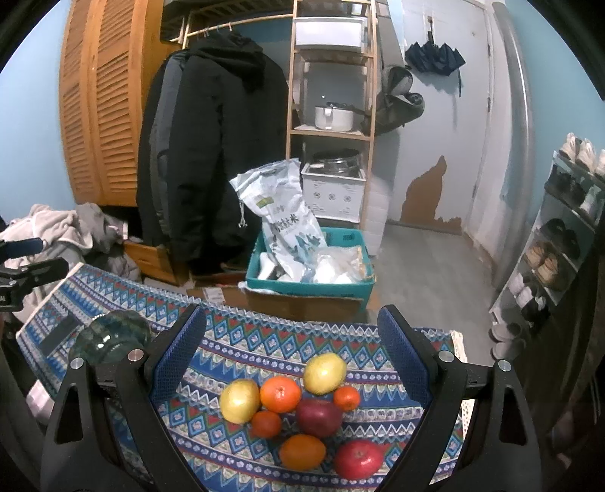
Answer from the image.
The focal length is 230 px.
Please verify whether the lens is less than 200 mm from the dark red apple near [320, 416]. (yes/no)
No
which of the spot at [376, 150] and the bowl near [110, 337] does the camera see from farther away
spot at [376, 150]
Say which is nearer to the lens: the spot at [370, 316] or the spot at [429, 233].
spot at [370, 316]
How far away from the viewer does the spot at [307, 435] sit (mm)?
255
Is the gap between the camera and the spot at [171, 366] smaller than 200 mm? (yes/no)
Yes
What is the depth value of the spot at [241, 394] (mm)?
293
